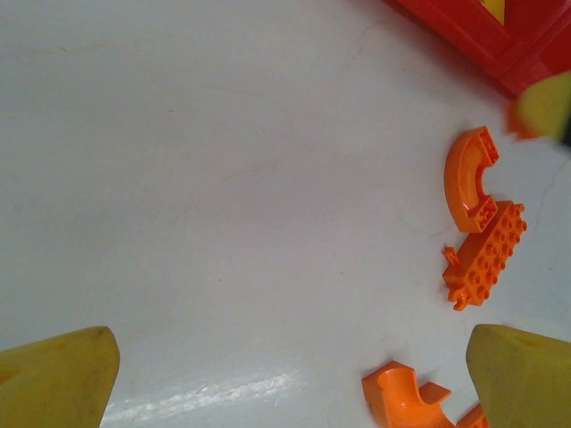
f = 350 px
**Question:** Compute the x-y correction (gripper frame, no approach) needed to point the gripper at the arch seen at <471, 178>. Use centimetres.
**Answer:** The alignment correction needed for the arch seen at <471, 178> in the gripper's frame is 14.9 centimetres to the right and 2.6 centimetres down.

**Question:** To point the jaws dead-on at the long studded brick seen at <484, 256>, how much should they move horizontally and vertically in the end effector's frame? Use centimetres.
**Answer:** It's 15.6 centimetres to the right and 7.9 centimetres down.

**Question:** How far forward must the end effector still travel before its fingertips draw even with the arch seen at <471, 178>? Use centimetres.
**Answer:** Still 20.1 centimetres.

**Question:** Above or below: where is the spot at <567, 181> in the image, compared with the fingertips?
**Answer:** In the image, the spot at <567, 181> is above the fingertips.

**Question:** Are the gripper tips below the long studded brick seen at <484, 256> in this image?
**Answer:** Yes.

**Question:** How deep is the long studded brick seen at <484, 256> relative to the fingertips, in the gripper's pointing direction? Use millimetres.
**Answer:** About 168 millimetres, forward only.

